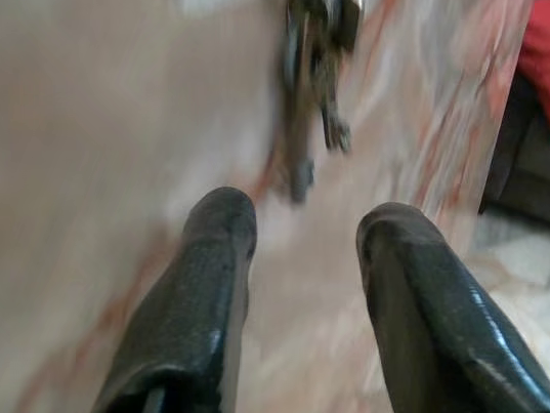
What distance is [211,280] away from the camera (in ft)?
0.228

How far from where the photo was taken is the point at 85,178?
86 mm

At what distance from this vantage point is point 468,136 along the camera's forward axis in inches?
14.60

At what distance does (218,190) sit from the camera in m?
0.114

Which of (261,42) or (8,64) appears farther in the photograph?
(261,42)

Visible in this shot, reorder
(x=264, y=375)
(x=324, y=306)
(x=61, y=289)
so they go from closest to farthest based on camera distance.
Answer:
(x=61, y=289), (x=264, y=375), (x=324, y=306)

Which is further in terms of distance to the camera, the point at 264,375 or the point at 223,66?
the point at 264,375

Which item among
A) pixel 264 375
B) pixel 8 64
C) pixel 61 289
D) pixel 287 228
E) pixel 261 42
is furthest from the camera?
pixel 264 375

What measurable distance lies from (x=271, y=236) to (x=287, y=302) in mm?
44

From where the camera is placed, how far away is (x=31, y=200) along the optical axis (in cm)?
7.9

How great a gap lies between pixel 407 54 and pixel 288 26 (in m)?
0.101

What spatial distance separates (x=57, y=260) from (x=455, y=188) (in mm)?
385

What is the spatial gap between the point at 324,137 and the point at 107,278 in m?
0.091

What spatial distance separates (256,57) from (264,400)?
15.6 cm

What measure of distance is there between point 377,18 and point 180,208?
11.1cm

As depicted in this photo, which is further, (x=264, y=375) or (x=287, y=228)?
(x=264, y=375)

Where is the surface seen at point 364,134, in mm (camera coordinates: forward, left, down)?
(188, -40, -32)

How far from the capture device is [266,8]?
0.362 feet

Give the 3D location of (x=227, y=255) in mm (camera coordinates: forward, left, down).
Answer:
(81, 9, 10)

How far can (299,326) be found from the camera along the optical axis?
0.201 m

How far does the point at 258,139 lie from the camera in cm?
12.7

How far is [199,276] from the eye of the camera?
0.071 m

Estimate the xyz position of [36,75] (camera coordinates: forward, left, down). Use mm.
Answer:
(72, 41, -23)
